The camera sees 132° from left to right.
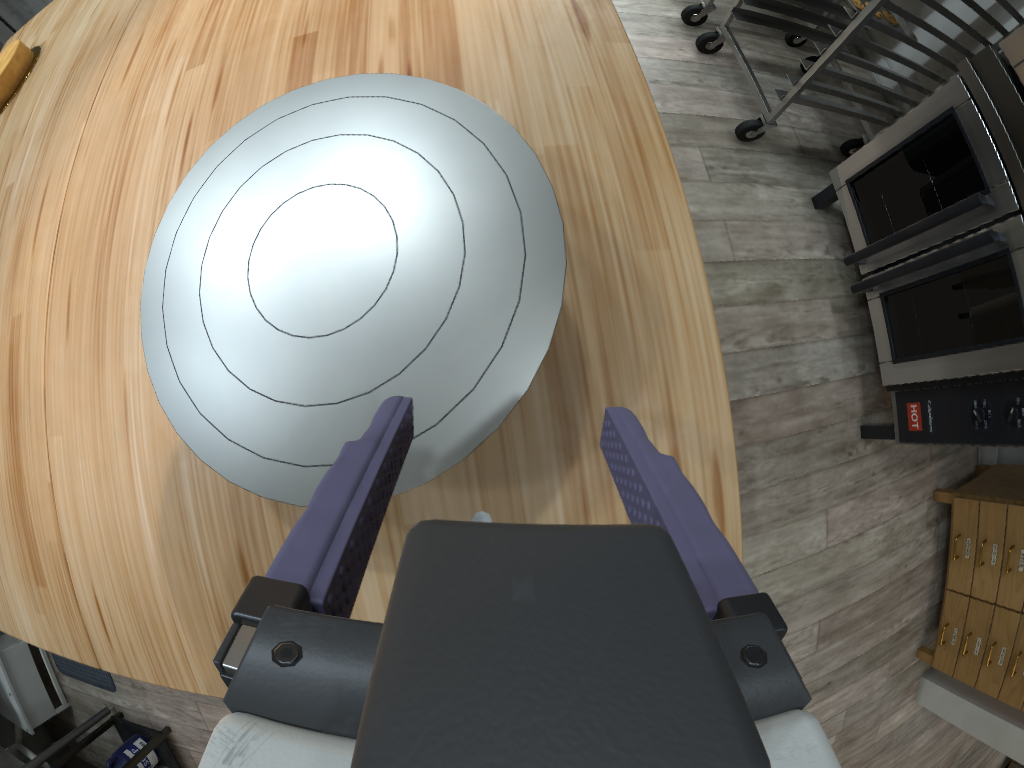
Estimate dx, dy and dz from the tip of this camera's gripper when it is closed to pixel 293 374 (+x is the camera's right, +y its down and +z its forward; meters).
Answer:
(-0.127, -0.020, 0.071)

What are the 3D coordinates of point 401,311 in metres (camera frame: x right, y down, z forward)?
(-0.063, -0.041, 0.245)

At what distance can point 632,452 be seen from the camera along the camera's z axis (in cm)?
13.3

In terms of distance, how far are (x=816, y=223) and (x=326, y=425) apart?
182.5 cm

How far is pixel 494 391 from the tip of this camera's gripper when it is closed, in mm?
77

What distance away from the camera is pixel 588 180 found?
379 millimetres

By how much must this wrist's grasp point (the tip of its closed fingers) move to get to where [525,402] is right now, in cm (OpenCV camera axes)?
(1.2, 0.1, 19.3)

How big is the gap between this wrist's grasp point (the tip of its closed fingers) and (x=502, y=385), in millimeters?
78

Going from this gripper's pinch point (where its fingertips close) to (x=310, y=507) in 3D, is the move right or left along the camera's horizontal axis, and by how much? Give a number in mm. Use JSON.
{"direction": "left", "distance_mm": 47}

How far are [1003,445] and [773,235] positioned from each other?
105.3 centimetres

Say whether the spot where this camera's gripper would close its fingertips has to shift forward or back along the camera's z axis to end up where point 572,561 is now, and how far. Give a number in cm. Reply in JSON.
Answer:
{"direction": "back", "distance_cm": 12.5}

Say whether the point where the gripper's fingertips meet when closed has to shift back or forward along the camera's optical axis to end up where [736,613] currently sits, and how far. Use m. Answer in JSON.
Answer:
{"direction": "back", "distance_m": 0.099}

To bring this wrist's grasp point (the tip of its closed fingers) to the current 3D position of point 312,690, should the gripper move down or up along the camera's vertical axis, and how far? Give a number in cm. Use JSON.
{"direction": "down", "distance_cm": 2.5}

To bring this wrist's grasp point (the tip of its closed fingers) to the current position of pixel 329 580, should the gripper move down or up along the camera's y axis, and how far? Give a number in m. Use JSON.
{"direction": "down", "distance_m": 0.024}

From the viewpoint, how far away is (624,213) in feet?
1.240

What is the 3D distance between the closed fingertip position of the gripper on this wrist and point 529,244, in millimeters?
128

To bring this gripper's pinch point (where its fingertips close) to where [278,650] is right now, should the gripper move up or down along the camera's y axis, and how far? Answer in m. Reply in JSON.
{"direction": "down", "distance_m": 0.022}

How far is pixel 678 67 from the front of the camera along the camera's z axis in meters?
1.392

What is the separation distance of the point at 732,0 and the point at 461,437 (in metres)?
2.588

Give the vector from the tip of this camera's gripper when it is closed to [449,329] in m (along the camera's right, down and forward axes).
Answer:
(-0.034, -0.045, 0.078)
